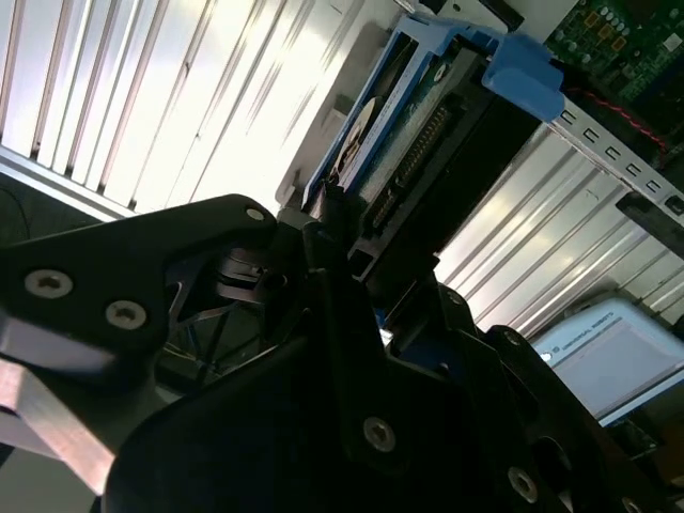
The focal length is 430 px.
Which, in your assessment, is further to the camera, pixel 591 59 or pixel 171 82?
pixel 171 82

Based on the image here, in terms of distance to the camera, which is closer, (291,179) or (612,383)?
(291,179)

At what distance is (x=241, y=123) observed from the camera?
18.35 inches

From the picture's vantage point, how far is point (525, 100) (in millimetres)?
100

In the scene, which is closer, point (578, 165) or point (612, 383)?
point (578, 165)

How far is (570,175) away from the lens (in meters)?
0.484

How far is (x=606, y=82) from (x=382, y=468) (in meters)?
0.477

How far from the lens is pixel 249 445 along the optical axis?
0.062 meters

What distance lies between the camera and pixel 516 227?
523 mm

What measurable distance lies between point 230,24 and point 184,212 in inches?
15.28

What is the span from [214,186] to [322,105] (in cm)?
16.4

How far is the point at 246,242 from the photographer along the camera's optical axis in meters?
0.102

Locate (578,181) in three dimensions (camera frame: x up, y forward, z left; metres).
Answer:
(0.085, 0.487, -0.276)

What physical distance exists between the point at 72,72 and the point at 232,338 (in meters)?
1.241

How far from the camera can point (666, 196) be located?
30.6 centimetres

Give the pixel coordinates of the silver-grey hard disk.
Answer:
(395,119)

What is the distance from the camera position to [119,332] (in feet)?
0.214

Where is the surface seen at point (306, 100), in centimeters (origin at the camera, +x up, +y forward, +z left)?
(16.3, 45.0, 3.6)
